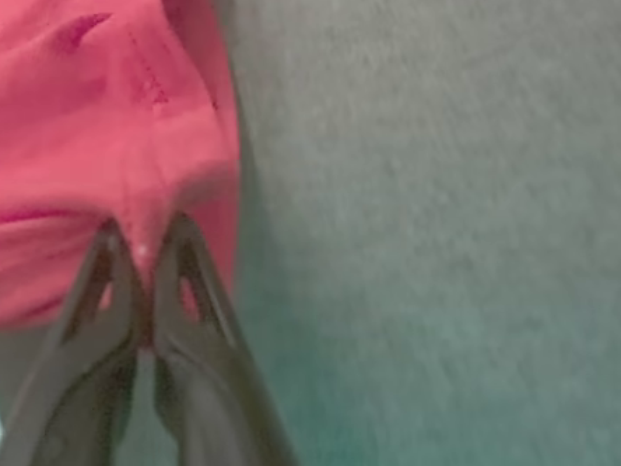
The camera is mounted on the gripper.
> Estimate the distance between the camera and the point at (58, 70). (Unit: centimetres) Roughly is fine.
About 18 centimetres from the camera.
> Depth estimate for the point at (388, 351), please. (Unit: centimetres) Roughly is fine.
It's about 16 centimetres away.
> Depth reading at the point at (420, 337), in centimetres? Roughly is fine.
16 centimetres or so.
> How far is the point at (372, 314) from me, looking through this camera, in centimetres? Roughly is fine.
Maybe 16 centimetres.
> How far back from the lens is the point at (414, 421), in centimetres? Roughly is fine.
Somewhere near 15 centimetres.
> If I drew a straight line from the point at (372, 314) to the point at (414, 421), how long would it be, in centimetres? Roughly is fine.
I'd say 2 centimetres.
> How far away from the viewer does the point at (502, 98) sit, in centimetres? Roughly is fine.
Somewhere near 18 centimetres.
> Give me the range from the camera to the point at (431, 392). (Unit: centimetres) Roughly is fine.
Close to 15 centimetres.
